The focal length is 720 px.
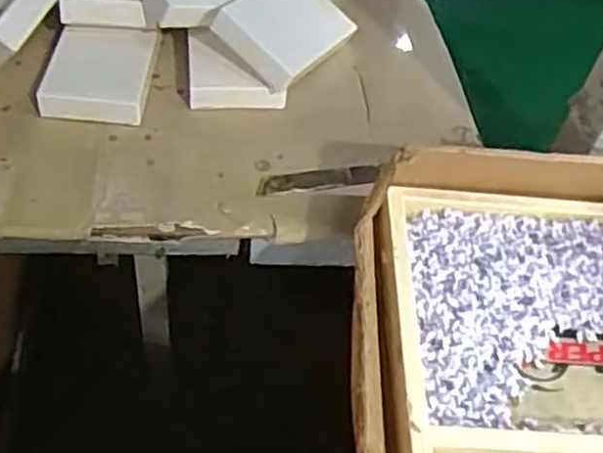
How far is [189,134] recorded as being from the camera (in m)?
0.520

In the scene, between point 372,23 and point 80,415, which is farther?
point 80,415

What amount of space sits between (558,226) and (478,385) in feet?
0.418

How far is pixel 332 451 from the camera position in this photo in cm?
107.2

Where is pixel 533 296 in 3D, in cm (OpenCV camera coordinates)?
(13.4, 4.1, 42.4)

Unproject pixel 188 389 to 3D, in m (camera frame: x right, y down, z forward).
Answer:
(-0.176, 0.254, 1.123)

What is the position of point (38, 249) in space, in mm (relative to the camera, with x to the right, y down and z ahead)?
(-169, 15, 461)

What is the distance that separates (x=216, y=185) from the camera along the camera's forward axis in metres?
0.488

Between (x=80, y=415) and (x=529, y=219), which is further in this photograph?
(x=80, y=415)

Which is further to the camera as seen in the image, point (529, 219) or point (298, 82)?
point (298, 82)

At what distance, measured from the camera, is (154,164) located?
1.626ft

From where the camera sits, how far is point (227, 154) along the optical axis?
0.503 meters

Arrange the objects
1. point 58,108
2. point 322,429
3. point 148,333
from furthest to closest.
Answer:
point 322,429 → point 148,333 → point 58,108

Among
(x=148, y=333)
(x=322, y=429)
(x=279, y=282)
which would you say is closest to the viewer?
(x=148, y=333)

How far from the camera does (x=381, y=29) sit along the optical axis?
62.8cm

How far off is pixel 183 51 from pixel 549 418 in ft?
1.238

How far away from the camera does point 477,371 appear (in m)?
0.396

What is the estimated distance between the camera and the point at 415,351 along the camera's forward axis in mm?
397

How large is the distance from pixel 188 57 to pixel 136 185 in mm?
130

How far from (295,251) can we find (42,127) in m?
0.200

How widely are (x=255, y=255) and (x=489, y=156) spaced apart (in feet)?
0.580

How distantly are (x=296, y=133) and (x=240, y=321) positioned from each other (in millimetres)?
789

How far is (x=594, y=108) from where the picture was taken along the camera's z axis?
1.507ft
